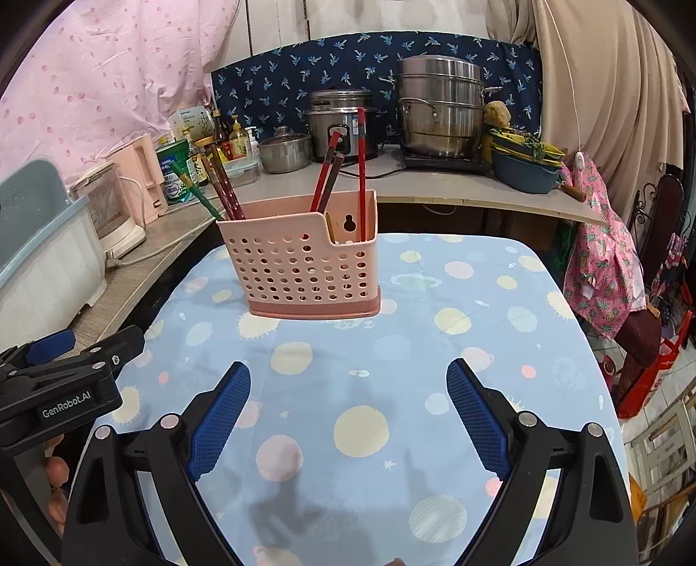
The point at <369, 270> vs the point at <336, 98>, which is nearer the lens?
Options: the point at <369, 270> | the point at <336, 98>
the point at <369, 270>
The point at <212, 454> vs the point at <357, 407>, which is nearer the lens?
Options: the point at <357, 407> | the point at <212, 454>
the point at <212, 454>
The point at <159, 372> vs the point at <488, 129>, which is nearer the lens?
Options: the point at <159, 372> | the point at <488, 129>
the point at <159, 372>
